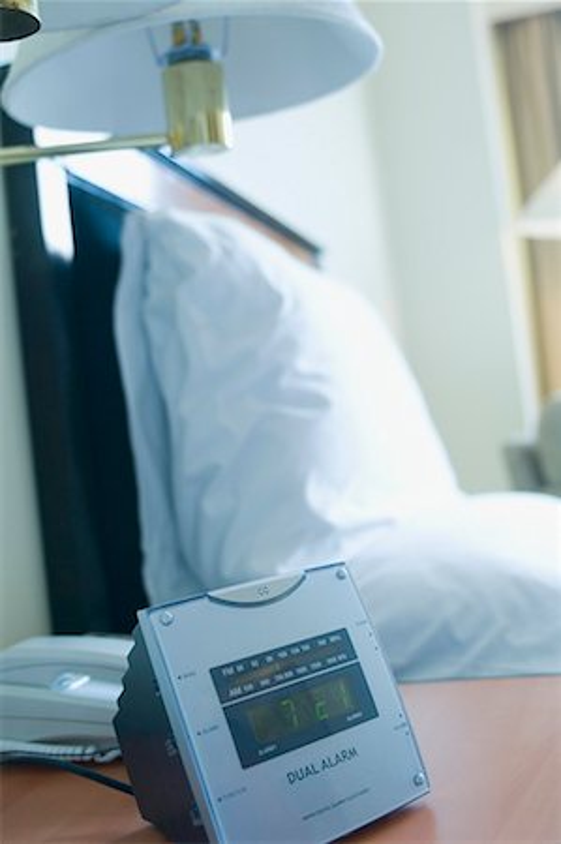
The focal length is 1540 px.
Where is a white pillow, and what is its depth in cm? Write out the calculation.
Position in the image: (265, 406)
Endpoints: (179, 214), (329, 559)
Apparent size = √((329 - 179)² + (559 - 214)²) = 376 px
Physical size ≈ 39.2 cm
Distance from the camera = focal length · physical size / apparent size = 1540 · 39.2 / 376 = 160.6 cm
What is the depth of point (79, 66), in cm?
143.0
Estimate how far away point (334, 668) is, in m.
1.092
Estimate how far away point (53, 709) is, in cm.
122.9
